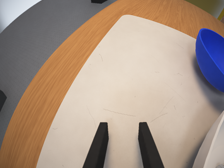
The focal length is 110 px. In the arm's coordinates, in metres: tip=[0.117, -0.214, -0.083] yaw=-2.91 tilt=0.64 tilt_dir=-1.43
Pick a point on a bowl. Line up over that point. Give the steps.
Bowl: pixel (223, 60)
Where the gripper would land if lowered vertically: (122, 132)
Error right in the picture ≈ 0.206 m
Error up in the picture ≈ 0.114 m
Picture right, in the arm's axes = (cos(yaw), sin(yaw)) = (cos(-2.91), sin(-2.91)) = (-0.973, -0.230)
Picture up, in the arm's axes = (-sin(yaw), cos(yaw)) = (0.230, -0.973)
Move = error right · picture right + error up · picture up = 0.206 · (-0.973, -0.230) + 0.114 · (0.230, -0.973) = (-0.174, -0.158) m
Target = tip + move = (0.117, -0.214) + (-0.174, -0.158) = (-0.057, -0.372) m
Distance to move = √((-0.174)² + (-0.158)²) = 0.235 m
Lined up to begin with (within 0.02 m)? 0.235 ≥ 0.02, so no
